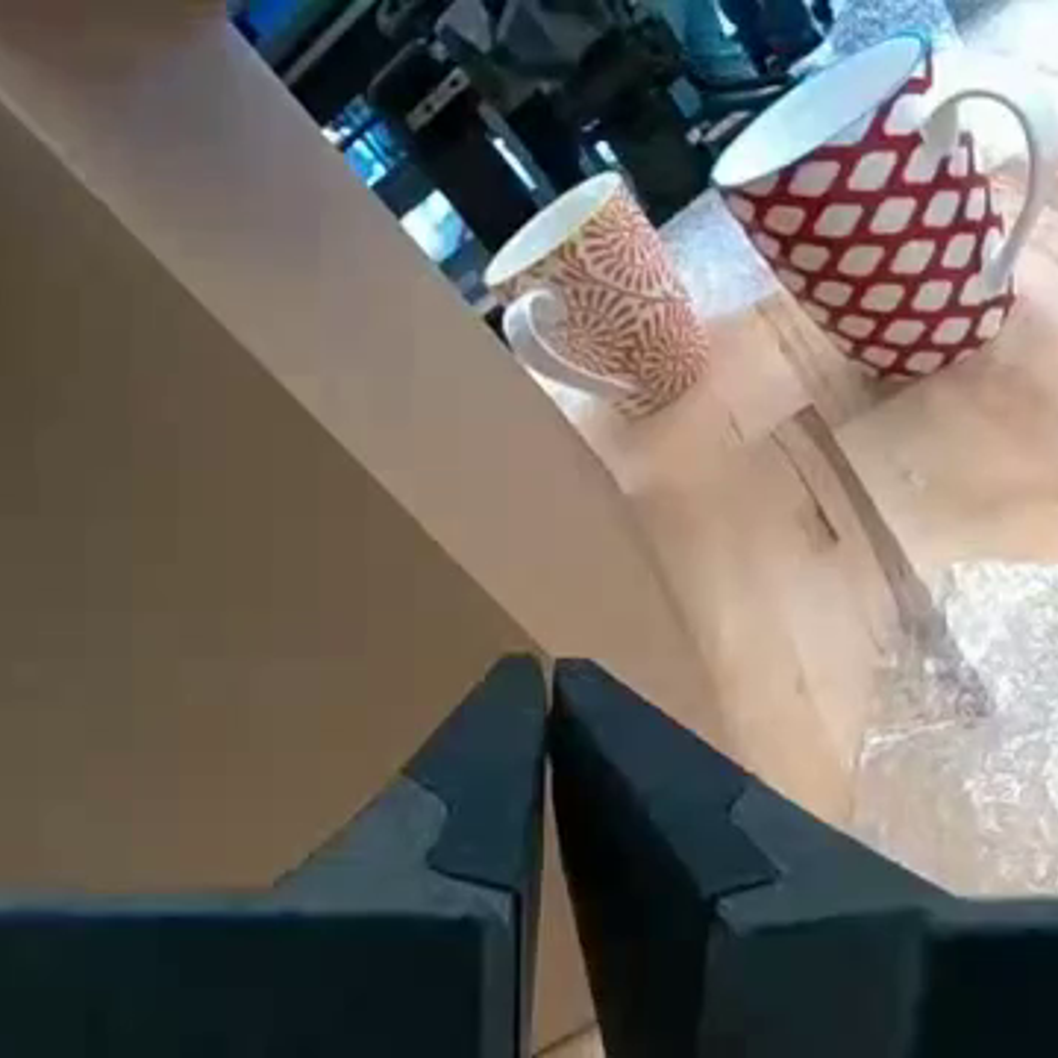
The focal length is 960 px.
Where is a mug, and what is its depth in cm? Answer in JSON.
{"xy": [862, 204], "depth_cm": 33.1}
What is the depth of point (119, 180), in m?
0.156
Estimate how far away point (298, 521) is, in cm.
17.2
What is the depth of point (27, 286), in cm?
14.7
